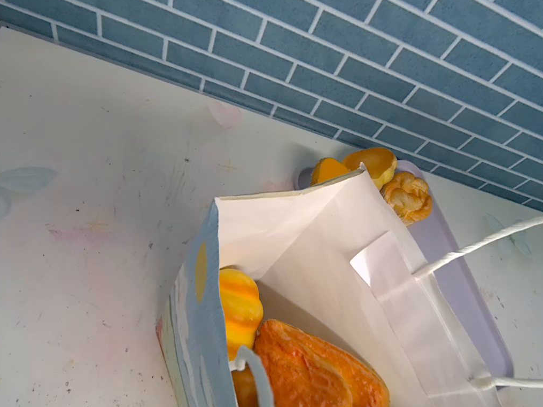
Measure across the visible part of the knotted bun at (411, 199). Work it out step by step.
Real span ~ 8.3 cm
Edges: (393, 177), (427, 217)
Span in the image = sqrt((427 - 393)**2 + (217 - 177)**2) = 52 px
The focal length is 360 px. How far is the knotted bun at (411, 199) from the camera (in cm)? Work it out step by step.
Depth = focal length * real span / span in the image = 360 * 8.3 / 52 = 57.5 cm
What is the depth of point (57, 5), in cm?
49.8
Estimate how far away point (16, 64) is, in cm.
48.1
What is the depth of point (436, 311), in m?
0.219
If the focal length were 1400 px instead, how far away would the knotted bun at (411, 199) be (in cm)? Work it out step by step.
Depth = focal length * real span / span in the image = 1400 * 8.3 / 52 = 223.5 cm
